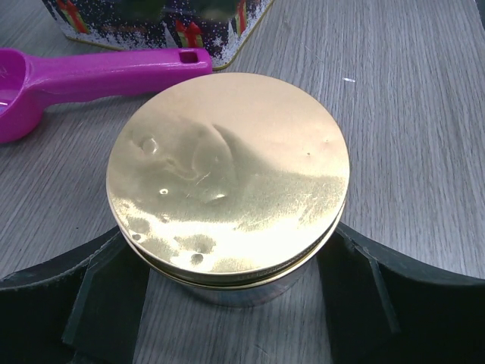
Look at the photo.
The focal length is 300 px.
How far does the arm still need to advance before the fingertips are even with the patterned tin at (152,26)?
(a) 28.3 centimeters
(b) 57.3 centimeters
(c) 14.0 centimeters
c
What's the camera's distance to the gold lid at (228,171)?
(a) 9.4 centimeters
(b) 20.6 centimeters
a
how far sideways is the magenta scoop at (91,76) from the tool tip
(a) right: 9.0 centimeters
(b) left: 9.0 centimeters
b
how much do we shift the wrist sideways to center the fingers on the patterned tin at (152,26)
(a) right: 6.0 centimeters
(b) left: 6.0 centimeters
b
